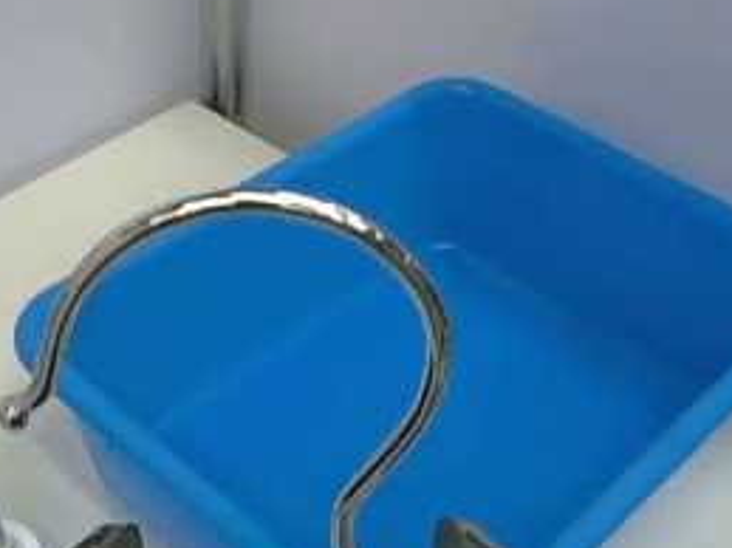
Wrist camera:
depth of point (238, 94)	40 inches
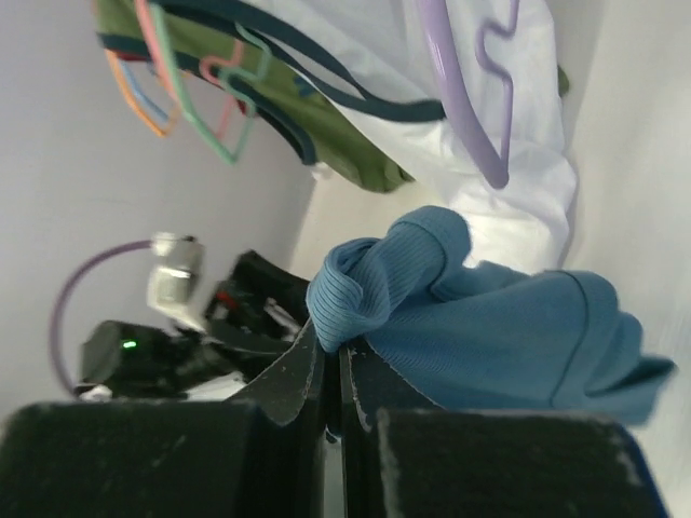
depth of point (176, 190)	30 inches
